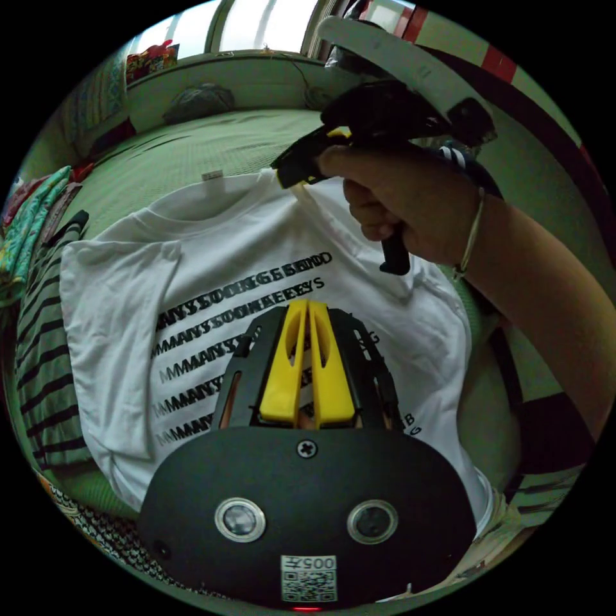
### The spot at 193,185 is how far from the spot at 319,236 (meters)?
0.192

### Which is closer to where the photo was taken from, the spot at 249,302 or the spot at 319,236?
spot at 249,302

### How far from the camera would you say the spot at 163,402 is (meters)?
0.129

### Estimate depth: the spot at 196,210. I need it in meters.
0.191

